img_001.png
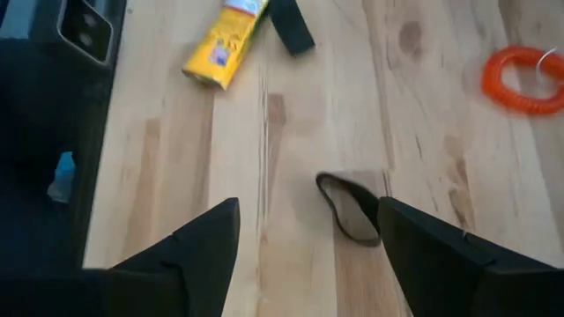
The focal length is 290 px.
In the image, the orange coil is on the right.
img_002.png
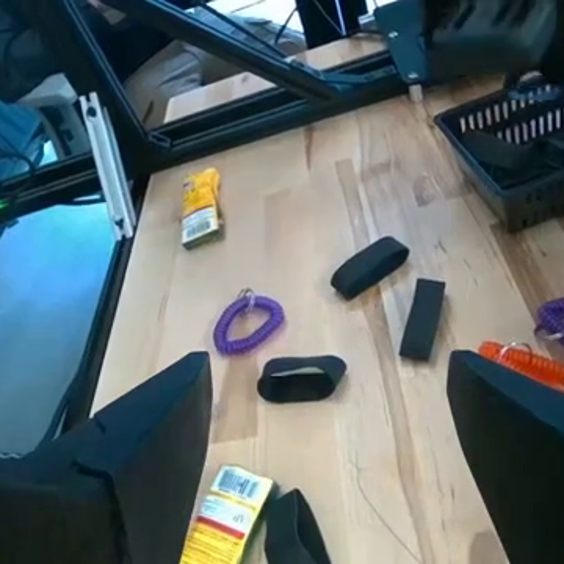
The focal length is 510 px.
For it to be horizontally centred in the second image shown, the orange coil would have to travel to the left.
